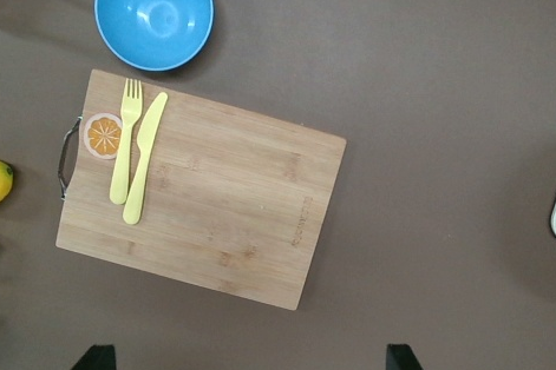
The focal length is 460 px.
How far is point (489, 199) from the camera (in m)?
0.599
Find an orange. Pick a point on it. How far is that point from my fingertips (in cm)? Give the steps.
Where the fingertips would meet: at (252, 354), depth: about 16.4 cm
Orange: at (103, 129), depth: about 57.0 cm
Forward = object depth - fingertip depth = 57.0 - 16.4 = 40.6 cm
Right of the fingertips: about -21.2 cm
Down from the fingertips: about -12.8 cm
Straight-line distance = sqrt(forward^2 + right^2 + down^2) = sqrt(40.6^2 + (-21.2)^2 + (-12.8)^2) = 47.6 cm
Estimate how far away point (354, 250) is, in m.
0.610
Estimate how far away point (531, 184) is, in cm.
59.6
